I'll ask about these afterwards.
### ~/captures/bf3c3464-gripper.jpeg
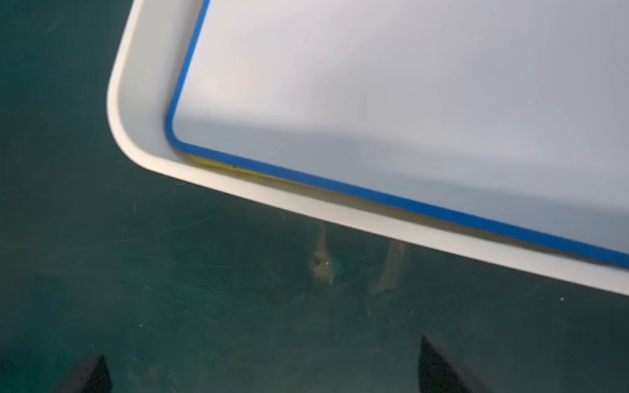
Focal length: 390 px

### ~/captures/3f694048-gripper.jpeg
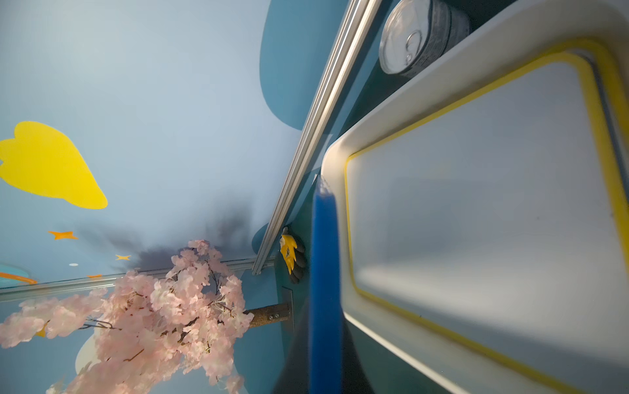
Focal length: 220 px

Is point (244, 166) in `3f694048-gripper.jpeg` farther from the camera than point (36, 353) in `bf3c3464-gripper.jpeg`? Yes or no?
Yes
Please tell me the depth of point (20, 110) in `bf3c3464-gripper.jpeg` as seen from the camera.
32.6 cm
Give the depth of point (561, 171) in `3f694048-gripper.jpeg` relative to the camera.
15.7 cm
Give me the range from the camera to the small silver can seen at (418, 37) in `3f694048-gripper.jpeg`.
21.8 cm
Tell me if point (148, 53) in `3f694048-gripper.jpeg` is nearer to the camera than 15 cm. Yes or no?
No
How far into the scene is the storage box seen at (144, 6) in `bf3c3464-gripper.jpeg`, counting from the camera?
25.0 cm
